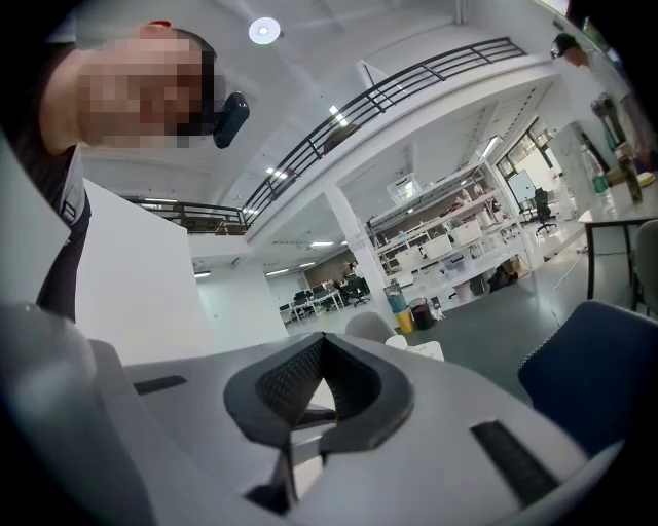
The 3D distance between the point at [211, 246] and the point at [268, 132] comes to 3.01 metres.
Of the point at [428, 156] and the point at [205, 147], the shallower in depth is the point at [428, 156].
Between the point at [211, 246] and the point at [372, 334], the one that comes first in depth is the point at [372, 334].
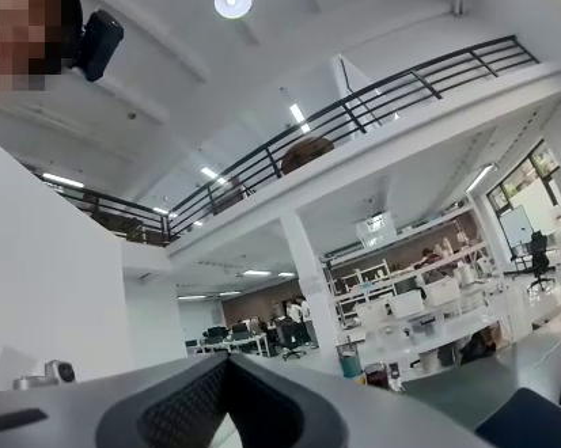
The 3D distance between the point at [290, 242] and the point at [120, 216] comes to 3.02 metres.
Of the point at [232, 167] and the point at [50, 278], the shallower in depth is the point at [50, 278].
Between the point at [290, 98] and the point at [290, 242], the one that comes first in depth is the point at [290, 242].
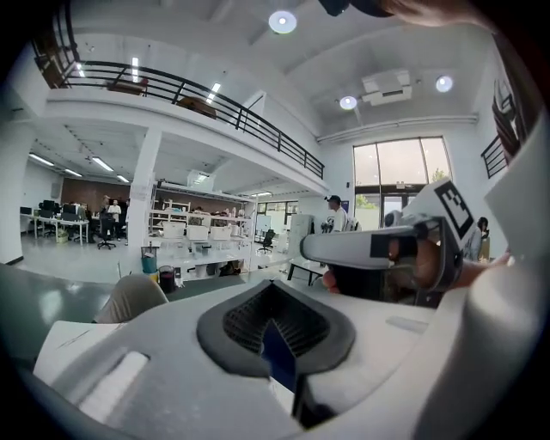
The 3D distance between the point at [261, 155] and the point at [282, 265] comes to 2.90 metres.
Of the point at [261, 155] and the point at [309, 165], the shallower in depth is the point at [261, 155].
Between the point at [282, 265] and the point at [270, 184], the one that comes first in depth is the point at [282, 265].
